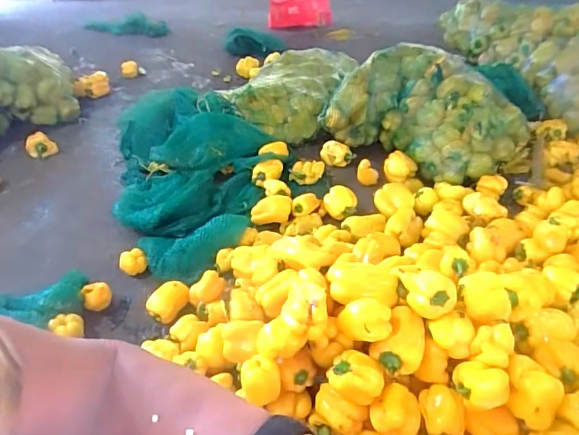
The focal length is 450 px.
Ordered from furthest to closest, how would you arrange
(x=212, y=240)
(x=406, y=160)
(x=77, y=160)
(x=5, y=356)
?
(x=77, y=160) > (x=406, y=160) > (x=212, y=240) > (x=5, y=356)

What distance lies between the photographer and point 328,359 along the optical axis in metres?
0.77

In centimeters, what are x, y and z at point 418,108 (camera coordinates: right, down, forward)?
(42.2, -35.6, 144.6)

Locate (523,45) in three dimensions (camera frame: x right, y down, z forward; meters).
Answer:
(1.028, -0.755, 1.920)

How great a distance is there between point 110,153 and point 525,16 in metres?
1.85

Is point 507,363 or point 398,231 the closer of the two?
point 507,363

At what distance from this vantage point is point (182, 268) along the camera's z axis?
1101 millimetres

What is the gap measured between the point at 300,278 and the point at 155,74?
1944mm

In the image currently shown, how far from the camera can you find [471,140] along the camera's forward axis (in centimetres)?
136.8

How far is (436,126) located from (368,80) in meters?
0.28

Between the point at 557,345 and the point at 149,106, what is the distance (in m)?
1.53

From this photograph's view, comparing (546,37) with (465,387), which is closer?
(465,387)

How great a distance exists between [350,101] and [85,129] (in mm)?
1118

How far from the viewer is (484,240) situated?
1007 mm

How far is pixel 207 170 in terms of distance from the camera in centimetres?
142.4

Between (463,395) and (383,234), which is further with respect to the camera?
(383,234)

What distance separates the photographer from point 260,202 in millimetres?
1259

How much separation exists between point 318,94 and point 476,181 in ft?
2.37

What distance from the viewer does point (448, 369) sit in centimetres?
71.6

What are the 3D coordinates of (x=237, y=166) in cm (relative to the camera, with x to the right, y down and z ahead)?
(-16.5, -16.0, 143.3)

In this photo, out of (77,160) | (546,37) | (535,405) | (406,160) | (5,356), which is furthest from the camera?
(546,37)

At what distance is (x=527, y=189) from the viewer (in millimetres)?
1293

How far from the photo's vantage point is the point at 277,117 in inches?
63.79
